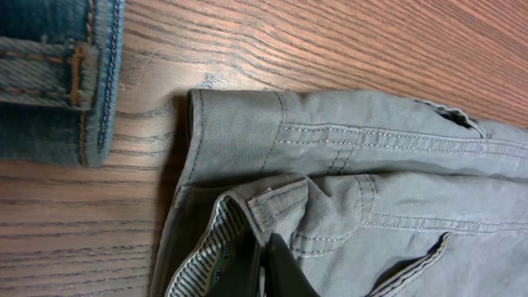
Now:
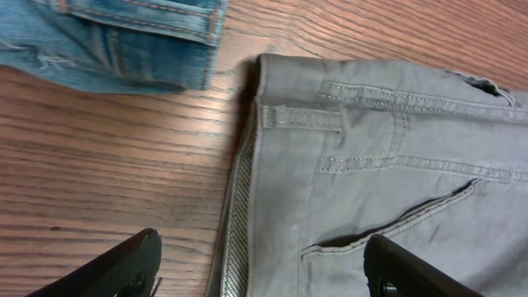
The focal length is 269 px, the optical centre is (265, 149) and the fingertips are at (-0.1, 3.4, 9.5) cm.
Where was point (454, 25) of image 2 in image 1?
[419, 46]
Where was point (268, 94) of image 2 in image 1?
[206, 147]
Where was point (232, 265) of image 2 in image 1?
out of view
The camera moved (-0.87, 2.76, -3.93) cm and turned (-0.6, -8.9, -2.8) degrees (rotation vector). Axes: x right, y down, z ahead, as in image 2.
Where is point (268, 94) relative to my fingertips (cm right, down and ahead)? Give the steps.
Match in image 1: (206, 147)
Lens distortion: small
Without the rotation = (206, 147) rotated by (0.6, 8.9, 2.8) degrees = (249, 142)
Parallax in y = 142 − 94 = 48 px
Pixels from centre = 142 − 149 = -7 px
Depth = (focal length × move down − pixels from centre × move ahead) ÷ parallax = (269 × 2.76 − (-7) × (-3.93)) ÷ 48 = (742.44 − 27.51) ÷ 48 = 714.93 ÷ 48 = 14.9 cm
Right of the camera = (x − centre x) × depth ÷ focal length = (268 − 265) × 14.9 ÷ 269 = 0.2 cm
Down from the camera = (y − centre y) × depth ÷ focal length = (94 − 149) × 14.9 ÷ 269 = -3.0 cm
From the fingertips = (right, down, depth) − fingertips = (0.2, -3.0, 14.9) − (-0.1, 3.4, 9.5) = (0.3, -6.4, 5.4) cm
Would closing now pinch that exact spot? no
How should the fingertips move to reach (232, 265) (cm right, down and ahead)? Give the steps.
Match in image 1: out of view, so can't triangulate
Depth ≈ 16.2 cm
Right of the camera = (x − centre x) × depth ÷ focal length = (232 − 265) × 16.2 ÷ 269 = -2.0 cm
Down from the camera = (y − centre y) × depth ÷ focal length = (265 − 149) × 16.2 ÷ 269 = 7.0 cm
From the fingertips = (right, down, depth) − fingertips = (-2.0, 7.0, 16.2) − (-0.1, 3.4, 9.5) = (-1.9, 3.6, 6.7) cm
Would closing now pinch that exact spot? no
